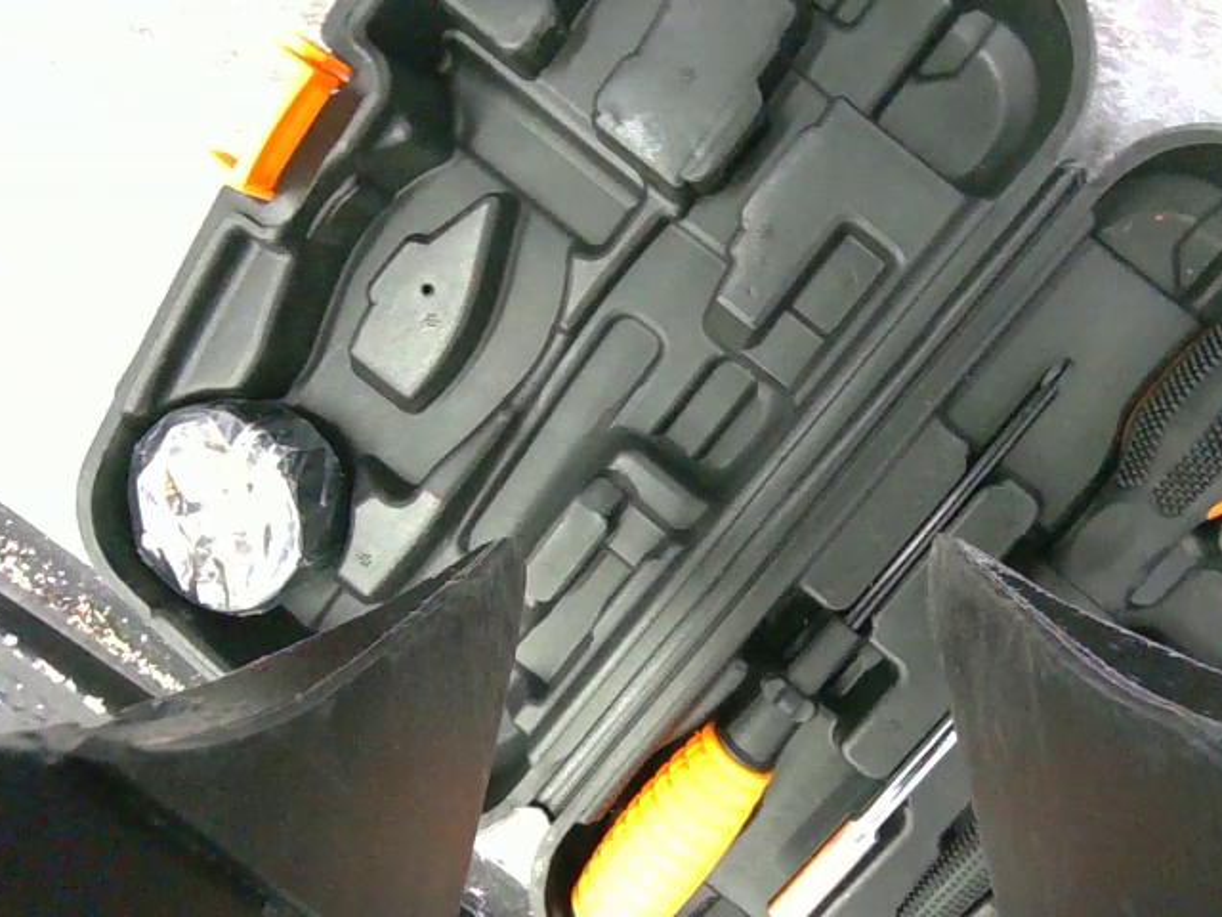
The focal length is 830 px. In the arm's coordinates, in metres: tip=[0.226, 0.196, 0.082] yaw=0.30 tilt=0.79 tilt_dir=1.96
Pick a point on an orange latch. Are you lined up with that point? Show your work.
Orange latch: pixel (321, 77)
Going straight down, the gripper lands at: (743, 519)
Offset right in the image ≈ -0.091 m
Offset up in the image ≈ 0.098 m
Image right, in the arm's axes = (cos(yaw), sin(yaw)) = (cos(0.30), sin(0.30)) = (0.955, 0.296)
Image up, in the arm's axes = (-sin(yaw), cos(yaw)) = (-0.296, 0.955)
Move = offset right * image right + offset up * image up = -0.091 * (0.955, 0.296) + 0.098 * (-0.296, 0.955) = (-0.116, 0.067) m
New position = tip + move = (0.226, 0.196) + (-0.116, 0.067) = (0.110, 0.263) m
Length of the move = sqrt((-0.116)^2 + 0.067^2) = 0.134 m
Lined up (within 0.02 m)? 0.134 >= 0.02, so no
